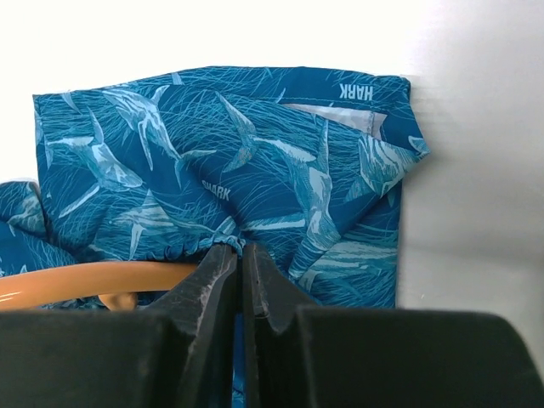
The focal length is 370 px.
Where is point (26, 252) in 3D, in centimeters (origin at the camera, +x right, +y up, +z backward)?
(-20.3, -4.0, -28.8)

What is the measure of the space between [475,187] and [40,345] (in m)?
0.226

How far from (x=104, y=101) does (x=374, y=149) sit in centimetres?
21.6

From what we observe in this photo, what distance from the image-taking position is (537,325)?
0.693ft

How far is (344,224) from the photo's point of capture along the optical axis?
8.29 inches

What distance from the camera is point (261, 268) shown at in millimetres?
108

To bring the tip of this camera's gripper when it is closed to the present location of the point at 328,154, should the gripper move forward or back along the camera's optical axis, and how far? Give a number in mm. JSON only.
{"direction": "forward", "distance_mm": 74}

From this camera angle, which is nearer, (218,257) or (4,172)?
(218,257)

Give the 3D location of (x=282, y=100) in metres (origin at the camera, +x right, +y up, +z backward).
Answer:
(0.007, 0.067, -0.239)

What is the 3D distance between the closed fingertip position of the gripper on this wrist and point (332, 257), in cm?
10.4

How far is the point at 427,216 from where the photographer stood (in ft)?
0.729

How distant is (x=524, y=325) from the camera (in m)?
0.213

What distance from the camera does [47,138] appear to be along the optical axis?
1.004 feet

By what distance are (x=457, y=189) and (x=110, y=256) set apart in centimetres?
25.7

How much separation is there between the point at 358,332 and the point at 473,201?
8.21 inches

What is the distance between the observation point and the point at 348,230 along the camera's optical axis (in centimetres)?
21.5

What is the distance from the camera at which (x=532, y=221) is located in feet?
0.673

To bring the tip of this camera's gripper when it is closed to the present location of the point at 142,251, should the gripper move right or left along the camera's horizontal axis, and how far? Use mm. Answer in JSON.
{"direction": "left", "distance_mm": 88}

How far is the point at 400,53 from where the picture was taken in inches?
8.46

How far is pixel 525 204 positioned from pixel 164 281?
192 mm

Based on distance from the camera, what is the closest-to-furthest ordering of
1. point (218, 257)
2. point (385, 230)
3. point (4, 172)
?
point (218, 257) → point (385, 230) → point (4, 172)

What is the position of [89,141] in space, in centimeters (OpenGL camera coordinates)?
(-15.5, 5.3, -30.0)

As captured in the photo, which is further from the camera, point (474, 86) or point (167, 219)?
point (167, 219)

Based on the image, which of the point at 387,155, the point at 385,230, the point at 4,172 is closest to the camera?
the point at 387,155

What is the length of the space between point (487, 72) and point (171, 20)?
207mm

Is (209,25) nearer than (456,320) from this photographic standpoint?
No

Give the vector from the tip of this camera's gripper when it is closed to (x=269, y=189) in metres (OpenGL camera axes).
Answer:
(0.011, 0.028, -0.100)
